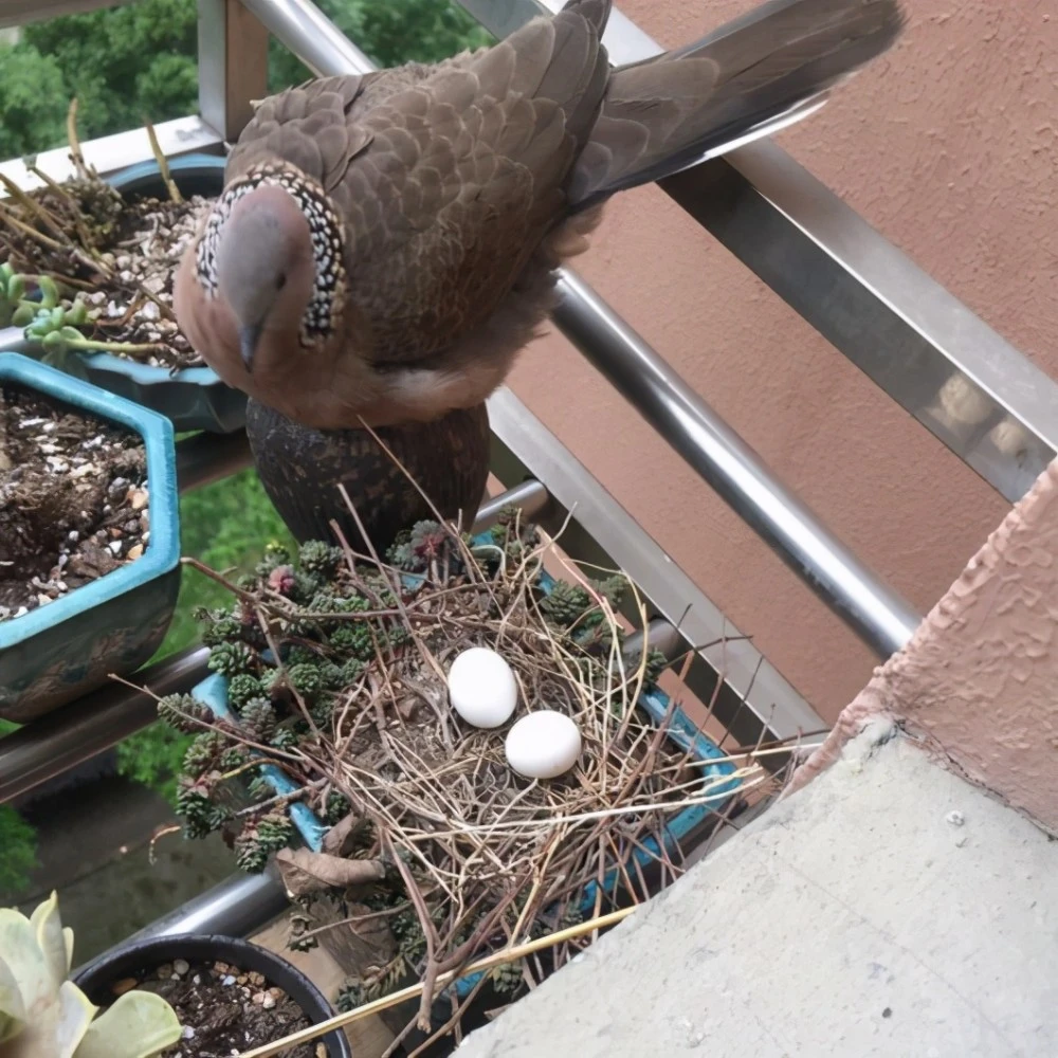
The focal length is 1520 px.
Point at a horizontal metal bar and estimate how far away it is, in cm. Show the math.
Location: (732, 468)
Opposite edges: (561, 277), (904, 642)
Size in pixels = sqrt((904 - 561)^2 + (642 - 277)^2) = 501 px
Actual size: about 17.7 cm
Distance = focal length * actual size / size in pixels = 1520 * 17.7 / 501 = 53.7 cm
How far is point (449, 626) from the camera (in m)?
0.507
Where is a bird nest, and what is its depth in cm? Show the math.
Location: (426, 764)
Opposite edges: (211, 662), (718, 806)
Size in pixels = sqrt((718 - 211)^2 + (806 - 662)^2) = 527 px
Actual size: about 16.7 cm
Distance = focal length * actual size / size in pixels = 1520 * 16.7 / 527 = 48.2 cm
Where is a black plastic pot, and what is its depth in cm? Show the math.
Location: (369, 473)
Opposite edges: (259, 473), (488, 471)
Size in pixels = sqrt((488 - 259)^2 + (473 - 471)^2) = 229 px
Actual size: about 8.0 cm
Distance = focal length * actual size / size in pixels = 1520 * 8.0 / 229 = 53.1 cm
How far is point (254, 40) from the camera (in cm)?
65.8
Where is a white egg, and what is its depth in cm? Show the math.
Location: (482, 688)
Opposite edges: (468, 650), (497, 726)
Size in pixels = sqrt((497 - 468)^2 + (726 - 650)^2) = 81 px
Actual size: about 2.6 cm
Distance = focal length * actual size / size in pixels = 1520 * 2.6 / 81 = 48.8 cm
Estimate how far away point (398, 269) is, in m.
0.493
